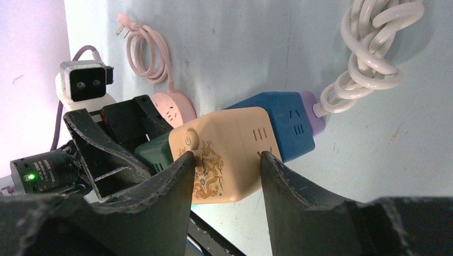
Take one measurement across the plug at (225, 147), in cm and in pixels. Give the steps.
True size ≈ 5.6 cm
Edges: (210, 112), (246, 196)
Apparent size = √((246 − 210)² + (196 − 112)²) = 91 px
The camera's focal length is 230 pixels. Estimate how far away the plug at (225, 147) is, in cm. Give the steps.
Distance = focal length × true size / apparent size = 230 × 5.6 / 91 = 14.2 cm
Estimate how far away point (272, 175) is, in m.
0.103
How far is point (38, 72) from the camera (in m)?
0.670
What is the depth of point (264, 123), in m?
0.167
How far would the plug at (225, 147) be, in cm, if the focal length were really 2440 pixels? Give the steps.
Distance = focal length × true size / apparent size = 2440 × 5.6 / 91 = 150.2 cm
